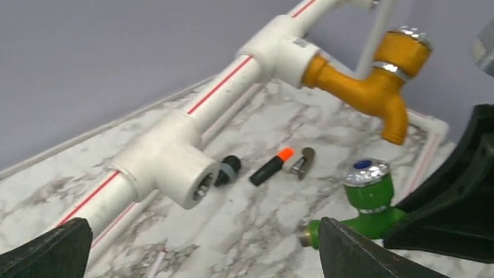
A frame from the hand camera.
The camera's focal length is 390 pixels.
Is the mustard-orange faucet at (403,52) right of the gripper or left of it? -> My answer: right.
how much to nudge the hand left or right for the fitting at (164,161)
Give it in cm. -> Maybe 3.0 centimetres left.
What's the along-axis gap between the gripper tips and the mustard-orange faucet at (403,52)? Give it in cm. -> The mustard-orange faucet at (403,52): 18.1 centimetres.
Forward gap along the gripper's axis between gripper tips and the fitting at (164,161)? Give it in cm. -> 8.9 centimetres more.
